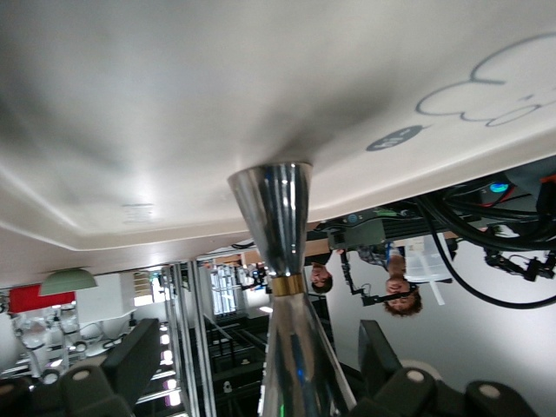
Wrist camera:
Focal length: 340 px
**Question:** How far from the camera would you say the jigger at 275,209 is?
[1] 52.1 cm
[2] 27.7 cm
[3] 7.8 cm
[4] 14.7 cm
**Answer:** [4]

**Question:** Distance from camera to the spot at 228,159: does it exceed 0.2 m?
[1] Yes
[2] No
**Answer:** [2]

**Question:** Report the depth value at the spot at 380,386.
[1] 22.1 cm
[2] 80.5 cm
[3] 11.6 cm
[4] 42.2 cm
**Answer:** [3]

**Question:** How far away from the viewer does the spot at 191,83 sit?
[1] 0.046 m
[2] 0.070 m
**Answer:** [2]

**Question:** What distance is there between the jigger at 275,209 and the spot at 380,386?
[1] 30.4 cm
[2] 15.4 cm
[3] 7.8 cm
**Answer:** [3]

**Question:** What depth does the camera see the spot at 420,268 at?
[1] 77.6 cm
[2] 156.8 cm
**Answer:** [1]

